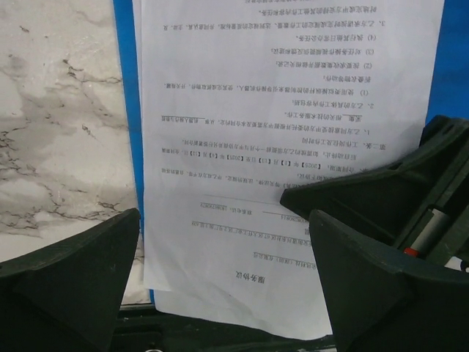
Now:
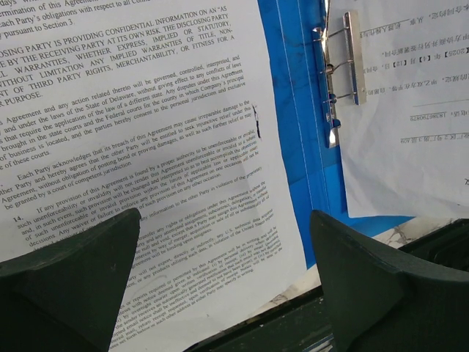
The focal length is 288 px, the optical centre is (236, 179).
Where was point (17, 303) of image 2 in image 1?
on the gripper
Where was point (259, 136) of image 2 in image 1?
hidden
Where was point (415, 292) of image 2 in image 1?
on the gripper
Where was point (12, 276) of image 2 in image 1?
on the gripper
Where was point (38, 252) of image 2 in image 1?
on the gripper
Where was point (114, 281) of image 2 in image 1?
on the gripper
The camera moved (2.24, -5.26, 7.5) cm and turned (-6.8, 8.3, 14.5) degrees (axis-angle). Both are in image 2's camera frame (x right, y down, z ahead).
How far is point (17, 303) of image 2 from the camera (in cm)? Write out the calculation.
In image 1: it moves with the camera, so can't triangulate
Estimated depth: about 6.7 cm
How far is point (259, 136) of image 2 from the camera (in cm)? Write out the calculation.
In image 1: hidden, so can't triangulate
Estimated depth: about 22.0 cm
